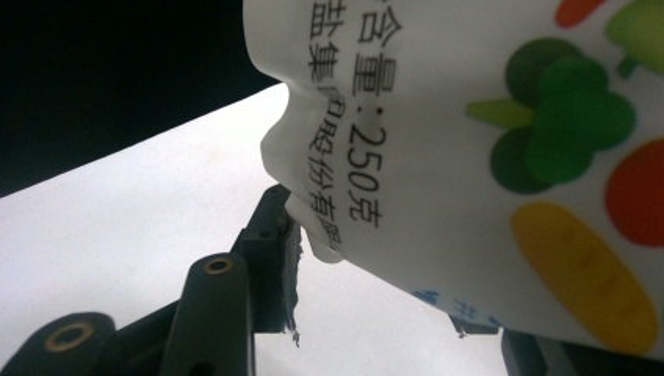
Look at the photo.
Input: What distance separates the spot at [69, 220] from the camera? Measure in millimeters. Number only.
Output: 247
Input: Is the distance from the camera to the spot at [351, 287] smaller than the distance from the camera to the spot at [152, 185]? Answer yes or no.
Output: Yes.
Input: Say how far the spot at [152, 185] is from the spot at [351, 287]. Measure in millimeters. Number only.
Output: 192
